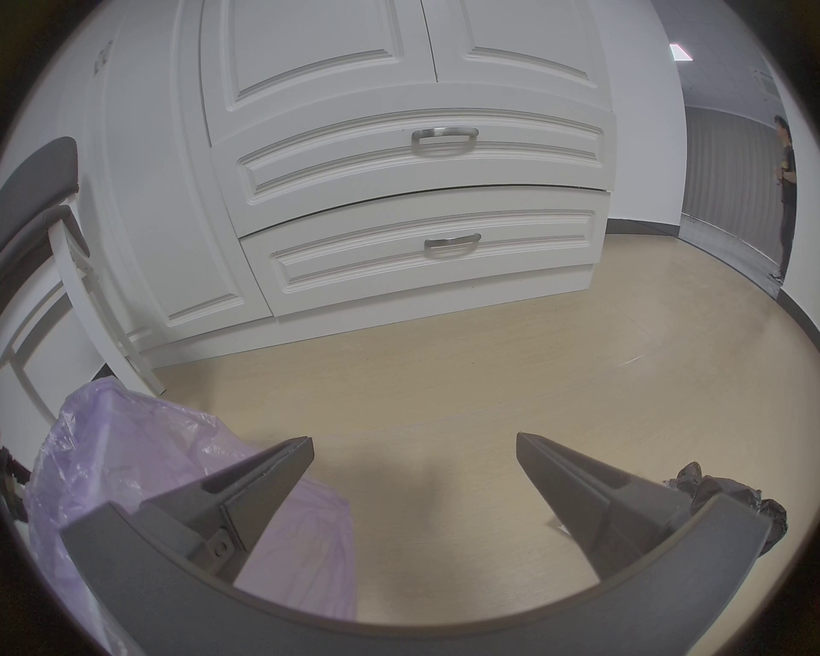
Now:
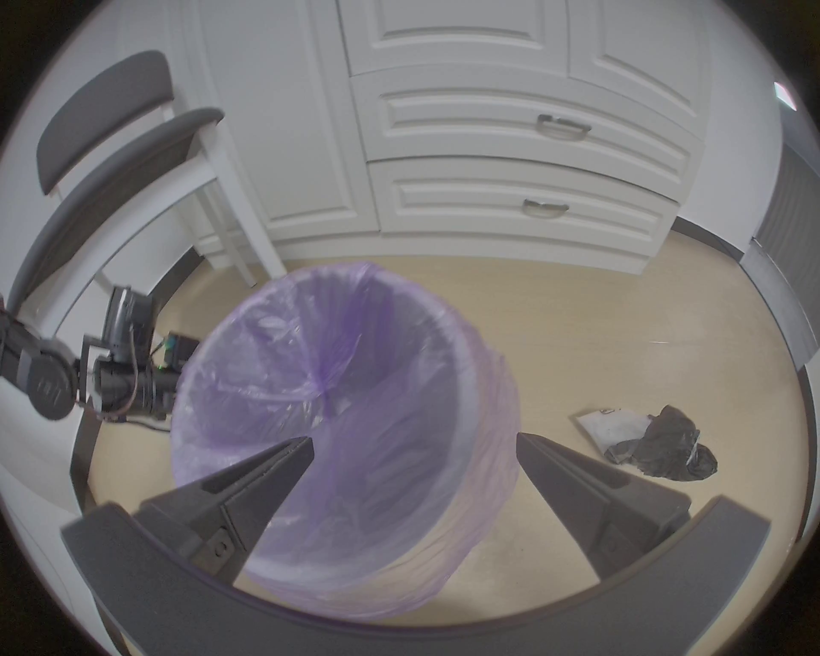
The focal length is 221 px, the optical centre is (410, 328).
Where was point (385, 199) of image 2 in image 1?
[267, 278]
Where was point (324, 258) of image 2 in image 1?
[229, 354]
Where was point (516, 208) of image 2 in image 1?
[418, 254]
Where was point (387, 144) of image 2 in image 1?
[254, 214]
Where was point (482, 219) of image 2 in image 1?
[382, 277]
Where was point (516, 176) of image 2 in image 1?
[406, 216]
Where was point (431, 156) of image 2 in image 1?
[302, 217]
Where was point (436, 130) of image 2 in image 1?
[300, 186]
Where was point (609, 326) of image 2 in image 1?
[574, 362]
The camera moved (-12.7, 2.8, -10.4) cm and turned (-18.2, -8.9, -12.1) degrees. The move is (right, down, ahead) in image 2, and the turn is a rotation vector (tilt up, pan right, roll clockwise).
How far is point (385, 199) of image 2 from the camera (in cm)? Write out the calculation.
Same point in image 1: (267, 278)
Lens distortion: too large to triangulate
Depth by eye ≈ 47.2 cm
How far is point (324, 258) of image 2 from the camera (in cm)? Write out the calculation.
Same point in image 1: (229, 354)
Lens distortion: too large to triangulate
Depth by eye ≈ 64.8 cm
